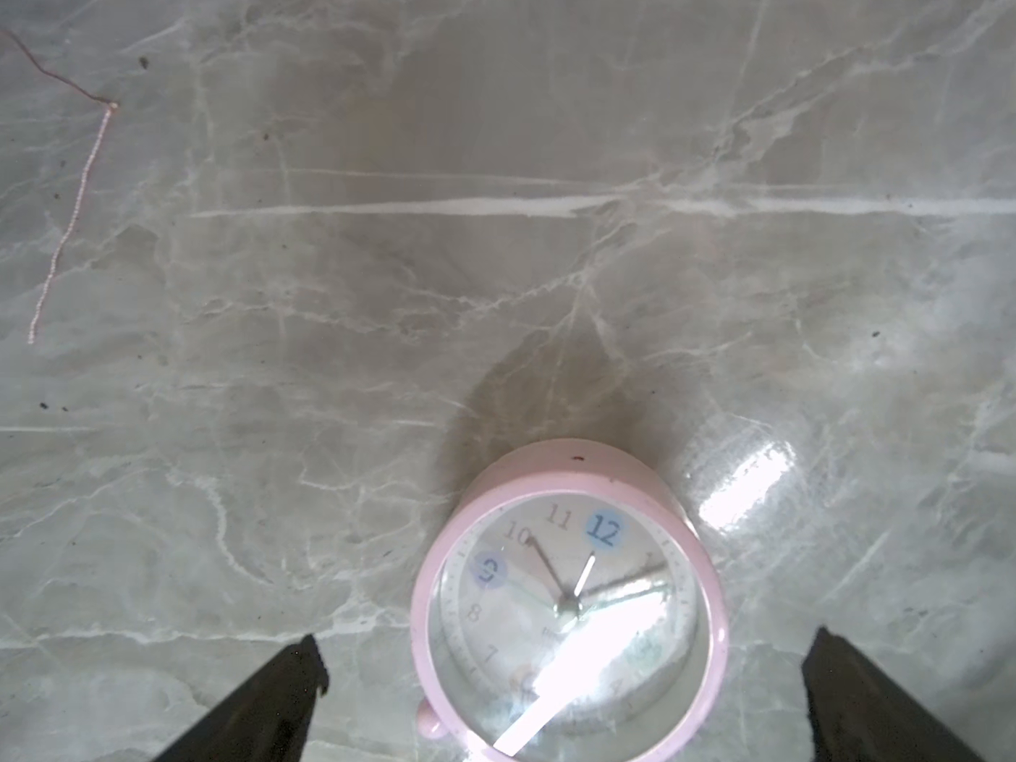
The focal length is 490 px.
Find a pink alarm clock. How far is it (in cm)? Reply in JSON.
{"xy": [566, 610], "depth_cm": 14.0}
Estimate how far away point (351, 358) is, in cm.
15.8
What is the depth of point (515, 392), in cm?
15.6
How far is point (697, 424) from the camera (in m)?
0.15
